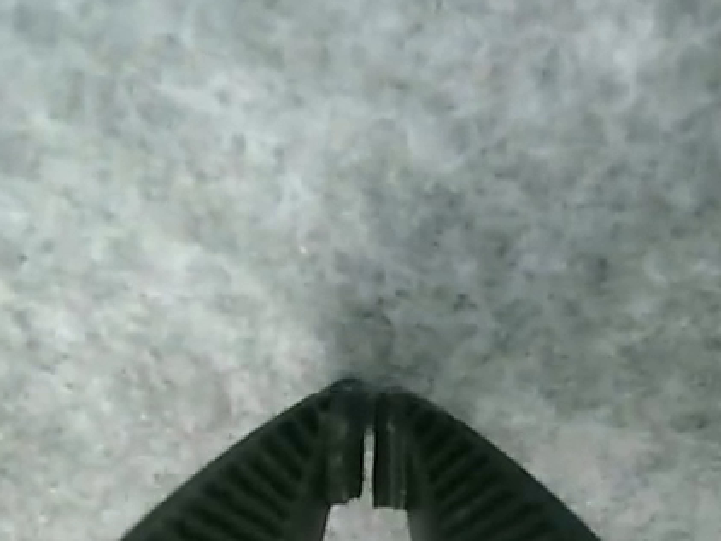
### Let me know the depth of the point at (390, 391). Measure in centimetres.
11.7

### Okay, the point at (168, 430) versus the point at (404, 106): which one's closer to the camera?
point at (404, 106)

### Can you estimate how far the point at (390, 391) is from the point at (609, 337), in centimetres?
3.4

### Which of the point at (113, 357) and the point at (670, 28) is at the greater distance from the camera?
point at (113, 357)

### Tell me how far into the scene the point at (668, 335) sits, measured from the camera. Measure in centimetres.
10.9

### I'd like the distance from the camera to the point at (609, 337). Measure in centimetres.
11.0

